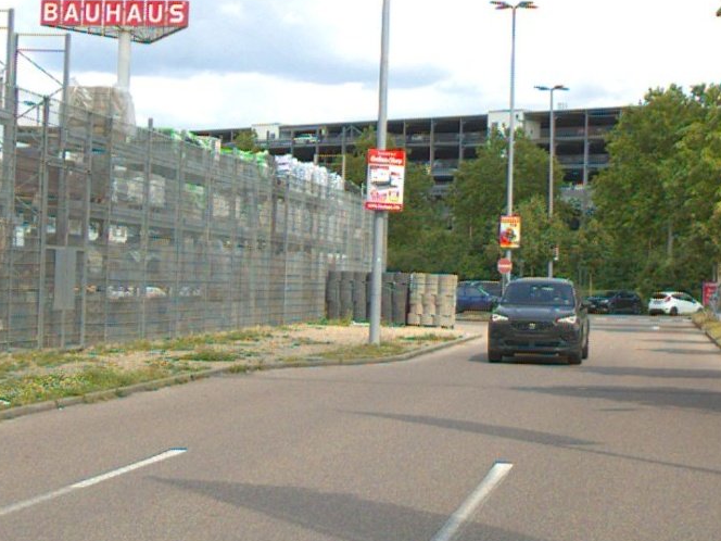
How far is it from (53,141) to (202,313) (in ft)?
35.9

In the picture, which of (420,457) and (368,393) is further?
(368,393)

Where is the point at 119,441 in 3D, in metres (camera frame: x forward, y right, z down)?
(16.38, -2.26, 1.53)

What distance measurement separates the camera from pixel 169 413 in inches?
789

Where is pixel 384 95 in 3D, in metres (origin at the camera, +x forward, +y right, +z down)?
(37.34, 0.50, -3.57)

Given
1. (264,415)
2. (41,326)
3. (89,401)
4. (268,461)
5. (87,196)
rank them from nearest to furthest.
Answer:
(268,461), (264,415), (89,401), (41,326), (87,196)

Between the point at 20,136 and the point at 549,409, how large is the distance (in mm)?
10596

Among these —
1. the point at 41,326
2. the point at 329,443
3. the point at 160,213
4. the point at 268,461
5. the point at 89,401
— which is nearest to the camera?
the point at 268,461

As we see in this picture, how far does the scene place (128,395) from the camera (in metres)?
23.0

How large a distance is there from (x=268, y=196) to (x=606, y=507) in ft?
114

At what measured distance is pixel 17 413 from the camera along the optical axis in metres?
19.3

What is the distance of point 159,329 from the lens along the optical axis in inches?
1434

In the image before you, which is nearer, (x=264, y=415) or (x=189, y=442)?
(x=189, y=442)

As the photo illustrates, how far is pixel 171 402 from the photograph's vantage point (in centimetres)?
2205

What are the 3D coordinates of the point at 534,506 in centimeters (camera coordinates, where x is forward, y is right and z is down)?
(1213, 119, 154)

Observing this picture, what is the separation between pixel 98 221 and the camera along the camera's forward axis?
105 feet

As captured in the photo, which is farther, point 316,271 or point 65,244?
point 316,271

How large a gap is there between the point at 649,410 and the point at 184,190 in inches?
708

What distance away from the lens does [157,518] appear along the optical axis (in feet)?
36.4

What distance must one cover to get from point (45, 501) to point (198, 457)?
10.4 feet

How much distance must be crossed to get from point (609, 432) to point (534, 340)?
648 inches

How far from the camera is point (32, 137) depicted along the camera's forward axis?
28.5m

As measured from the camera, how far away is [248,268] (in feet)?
146
